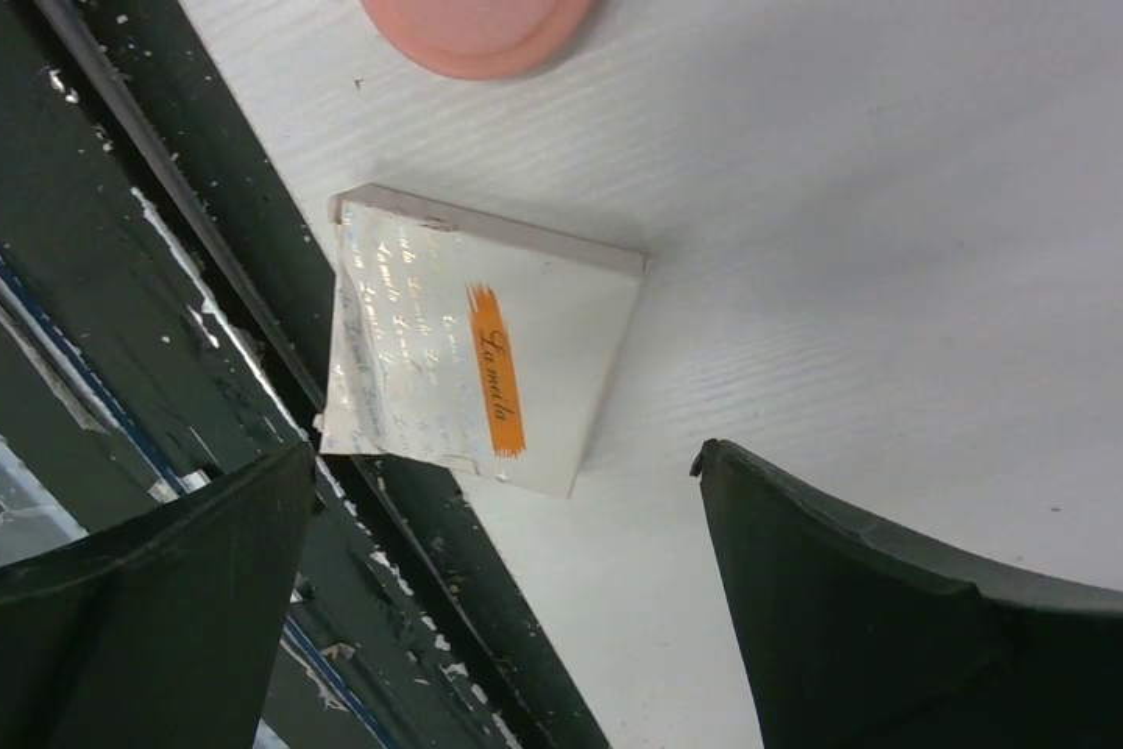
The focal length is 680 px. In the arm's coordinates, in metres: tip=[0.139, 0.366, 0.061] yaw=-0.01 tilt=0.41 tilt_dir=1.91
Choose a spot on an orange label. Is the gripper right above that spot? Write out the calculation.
Orange label: pixel (484, 311)
Spot straight below the gripper: (526, 369)
Gap right in the image ≈ -0.011 m
Gap up in the image ≈ 0.017 m
Image right, in the arm's axes = (cos(yaw), sin(yaw)) = (cos(-0.01), sin(-0.01)) = (1.000, -0.010)
Image up, in the arm's axes = (-sin(yaw), cos(yaw)) = (0.010, 1.000)
Move = gap right × image right + gap up × image up = -0.011 × (1.000, -0.010) + 0.017 × (0.010, 1.000) = (-0.011, 0.017) m
Goal = tip + move = (0.139, 0.366) + (-0.011, 0.017) = (0.128, 0.383) m
Distance to move = √((-0.011)² + 0.017²) = 0.02025 m
Lined up (within 0.02 m)? 0.02025 ≥ 0.02, so no
